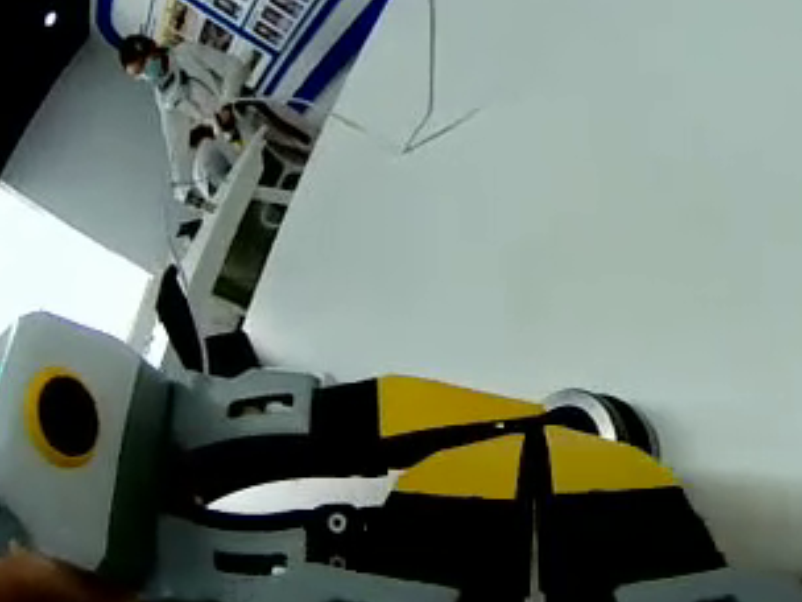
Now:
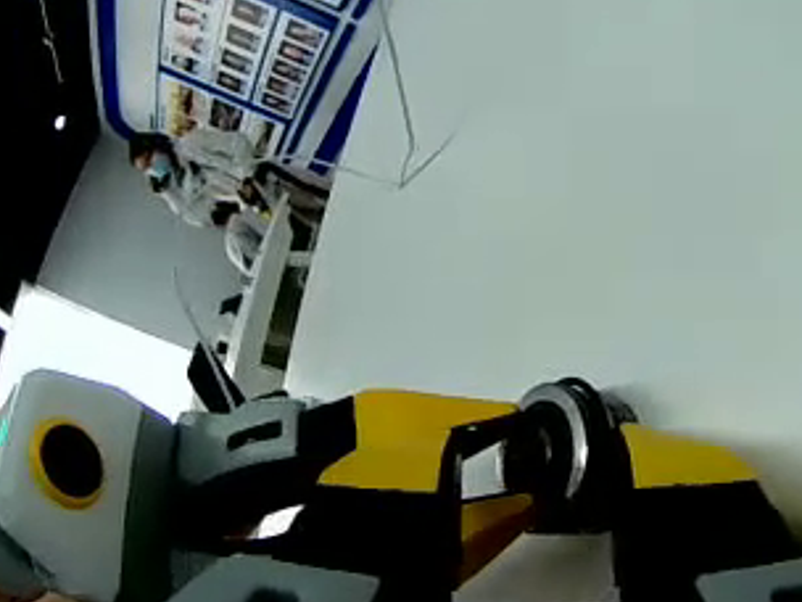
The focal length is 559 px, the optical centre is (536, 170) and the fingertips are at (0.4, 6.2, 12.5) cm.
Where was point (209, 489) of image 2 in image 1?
[203, 455]
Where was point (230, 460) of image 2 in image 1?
[231, 428]
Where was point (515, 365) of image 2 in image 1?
[513, 357]
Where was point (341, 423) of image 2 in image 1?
[361, 406]
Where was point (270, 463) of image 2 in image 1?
[276, 436]
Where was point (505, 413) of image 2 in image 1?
[532, 413]
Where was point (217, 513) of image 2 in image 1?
[207, 479]
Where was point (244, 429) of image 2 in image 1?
[247, 397]
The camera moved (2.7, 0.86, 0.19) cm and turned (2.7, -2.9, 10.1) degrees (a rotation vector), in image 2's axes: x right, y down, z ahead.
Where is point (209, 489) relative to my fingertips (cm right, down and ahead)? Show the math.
In image 1: (203, 455)
Lens distortion: too large to triangulate
Depth by eye ~ 13.7 cm
Right of the camera ~ -10.6 cm
Down from the camera ~ 10.4 cm
From the fingertips = (right, down, depth) - fingertips = (-10.6, 10.4, 13.7) - (0.4, 6.2, 12.5) = (-11.0, 4.2, 1.2) cm
Would closing now pinch that exact spot? no
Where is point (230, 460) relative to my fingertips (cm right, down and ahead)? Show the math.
In image 1: (231, 428)
Lens distortion: too large to triangulate
Depth by eye ~ 14.2 cm
Right of the camera ~ -9.8 cm
Down from the camera ~ 9.3 cm
From the fingertips = (right, down, depth) - fingertips = (-9.8, 9.3, 14.2) - (0.4, 6.2, 12.5) = (-10.2, 3.1, 1.7) cm
Would closing now pinch that exact spot? no
